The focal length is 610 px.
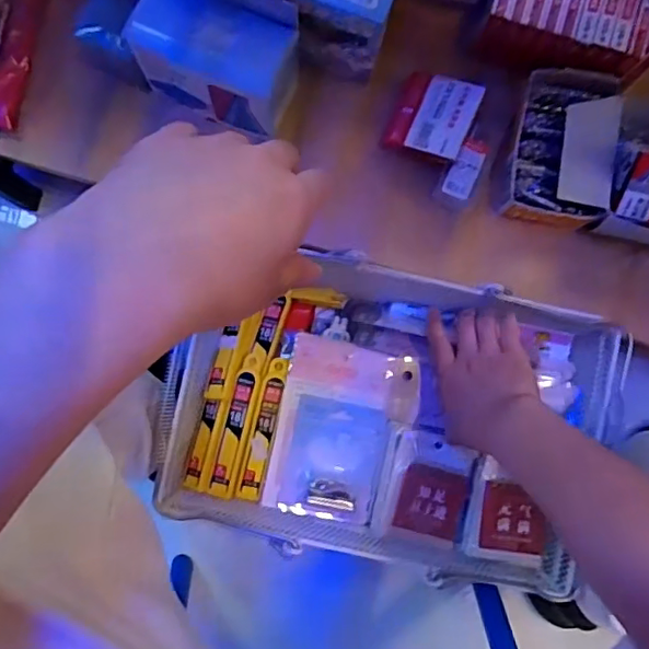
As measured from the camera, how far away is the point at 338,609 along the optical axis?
0.670 meters

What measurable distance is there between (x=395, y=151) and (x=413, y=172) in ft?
0.083

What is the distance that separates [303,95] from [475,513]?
417 millimetres

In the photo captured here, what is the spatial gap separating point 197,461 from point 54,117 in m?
0.347

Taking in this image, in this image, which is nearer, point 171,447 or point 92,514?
point 92,514

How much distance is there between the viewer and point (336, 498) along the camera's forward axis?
21.06 inches

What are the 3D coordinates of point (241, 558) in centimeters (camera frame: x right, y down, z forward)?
(-9.3, 26.1, 67.6)

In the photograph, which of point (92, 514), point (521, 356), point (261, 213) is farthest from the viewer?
point (521, 356)

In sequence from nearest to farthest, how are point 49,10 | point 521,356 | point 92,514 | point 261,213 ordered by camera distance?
1. point 261,213
2. point 92,514
3. point 521,356
4. point 49,10

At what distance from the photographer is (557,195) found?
1.799ft

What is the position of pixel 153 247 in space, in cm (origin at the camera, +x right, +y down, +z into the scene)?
(-4.9, -2.2, 17.6)

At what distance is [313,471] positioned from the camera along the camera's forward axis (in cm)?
55.2

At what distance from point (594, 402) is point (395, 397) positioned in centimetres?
17.2

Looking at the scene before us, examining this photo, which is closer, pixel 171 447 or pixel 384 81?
pixel 171 447

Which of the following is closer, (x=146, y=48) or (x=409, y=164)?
(x=146, y=48)

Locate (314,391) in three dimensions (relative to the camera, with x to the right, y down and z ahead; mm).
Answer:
(-9, 61, 555)

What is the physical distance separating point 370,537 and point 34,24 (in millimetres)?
556

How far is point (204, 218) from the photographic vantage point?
0.190 metres

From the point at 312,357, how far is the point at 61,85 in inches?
13.49

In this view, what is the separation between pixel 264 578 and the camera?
2.200 ft

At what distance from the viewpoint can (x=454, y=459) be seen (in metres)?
0.552

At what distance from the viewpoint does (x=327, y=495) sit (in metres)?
0.534

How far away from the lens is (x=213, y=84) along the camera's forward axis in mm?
511
